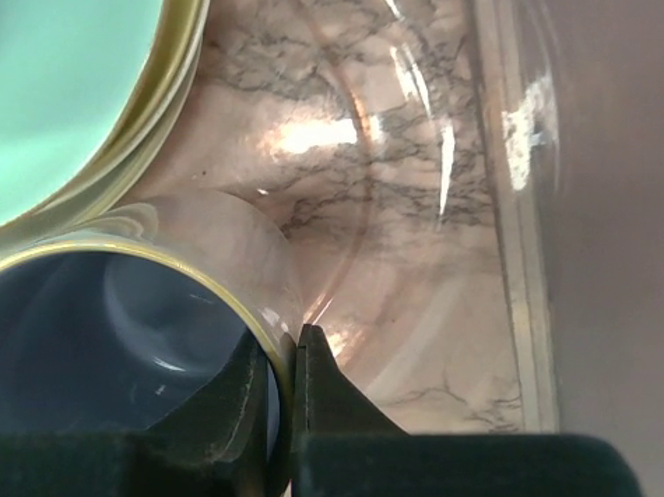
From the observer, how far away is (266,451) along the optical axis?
0.111 metres

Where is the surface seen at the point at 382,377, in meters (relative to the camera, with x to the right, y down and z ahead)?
(0.025, 0.064, 0.269)

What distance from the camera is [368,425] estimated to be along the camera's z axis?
0.263ft

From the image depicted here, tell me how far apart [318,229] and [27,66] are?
134 mm

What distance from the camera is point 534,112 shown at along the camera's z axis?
0.257 meters

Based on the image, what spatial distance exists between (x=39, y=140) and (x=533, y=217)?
8.30 inches

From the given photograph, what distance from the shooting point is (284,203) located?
254mm

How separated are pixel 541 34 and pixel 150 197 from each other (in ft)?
0.628

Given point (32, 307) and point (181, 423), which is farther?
point (32, 307)

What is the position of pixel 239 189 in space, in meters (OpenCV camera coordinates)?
(-0.042, -0.027, 0.252)

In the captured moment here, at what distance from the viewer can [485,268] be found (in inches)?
10.45

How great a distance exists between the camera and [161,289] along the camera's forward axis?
6.74 inches

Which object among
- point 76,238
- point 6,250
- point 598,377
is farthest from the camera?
point 598,377

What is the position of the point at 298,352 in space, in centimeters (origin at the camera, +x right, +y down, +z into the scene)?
(-0.8, 2.3, 12.2)

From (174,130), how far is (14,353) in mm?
137

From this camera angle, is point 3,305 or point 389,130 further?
point 389,130

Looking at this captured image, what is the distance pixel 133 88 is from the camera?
0.169 metres

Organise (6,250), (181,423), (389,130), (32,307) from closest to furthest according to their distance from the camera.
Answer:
(181,423) → (32,307) → (6,250) → (389,130)

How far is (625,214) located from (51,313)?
0.250 m

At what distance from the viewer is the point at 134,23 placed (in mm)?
167

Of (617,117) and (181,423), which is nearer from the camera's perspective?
(181,423)

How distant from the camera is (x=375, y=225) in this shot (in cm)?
25.9

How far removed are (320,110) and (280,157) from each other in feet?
0.090
